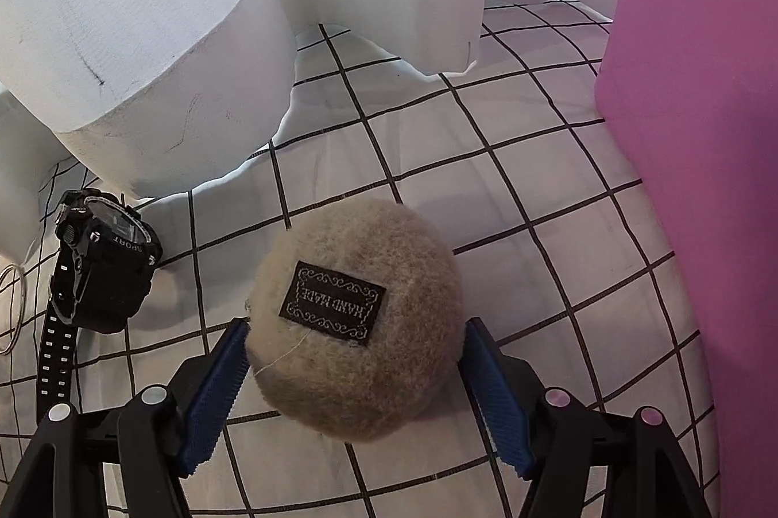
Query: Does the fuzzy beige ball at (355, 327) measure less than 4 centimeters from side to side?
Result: No
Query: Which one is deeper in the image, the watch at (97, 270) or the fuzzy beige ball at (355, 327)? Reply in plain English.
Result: The watch is the more distant one.
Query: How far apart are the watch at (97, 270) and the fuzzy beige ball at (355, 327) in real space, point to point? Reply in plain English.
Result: I'd say 10.3 centimeters.
